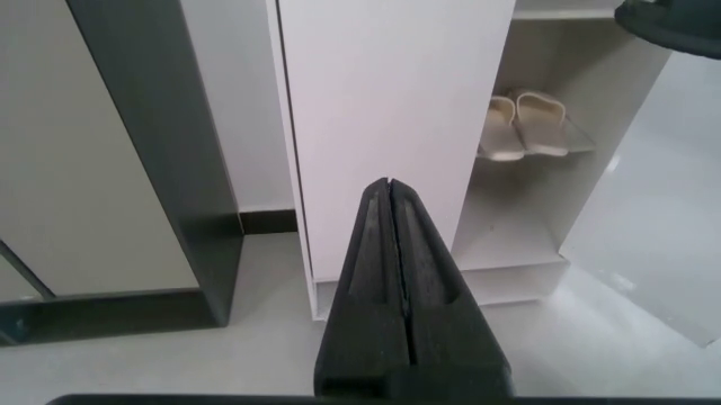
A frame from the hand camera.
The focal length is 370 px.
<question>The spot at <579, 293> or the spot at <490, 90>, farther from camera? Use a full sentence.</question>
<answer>Ranking the spot at <579, 293> and the spot at <490, 90> by depth, the farther comes out as the spot at <579, 293>.</answer>
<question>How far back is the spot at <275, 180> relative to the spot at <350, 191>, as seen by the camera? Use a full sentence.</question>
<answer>The range offset of the spot at <275, 180> beyond the spot at <350, 191> is 283 millimetres.</answer>
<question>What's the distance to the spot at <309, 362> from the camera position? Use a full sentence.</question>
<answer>Measured from the camera, the spot at <309, 362> is 626 millimetres away.</answer>
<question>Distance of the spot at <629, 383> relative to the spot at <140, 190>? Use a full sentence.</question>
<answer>Between the spot at <140, 190> and the spot at <629, 383>, the distance is 821 millimetres.</answer>
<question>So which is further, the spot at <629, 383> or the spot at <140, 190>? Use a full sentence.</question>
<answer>Ranking the spot at <629, 383> and the spot at <140, 190> by depth, the farther comes out as the spot at <629, 383>.</answer>
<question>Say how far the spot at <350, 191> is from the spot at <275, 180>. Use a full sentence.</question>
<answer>The direct distance between the spot at <350, 191> and the spot at <275, 180> works out to 329 millimetres.</answer>
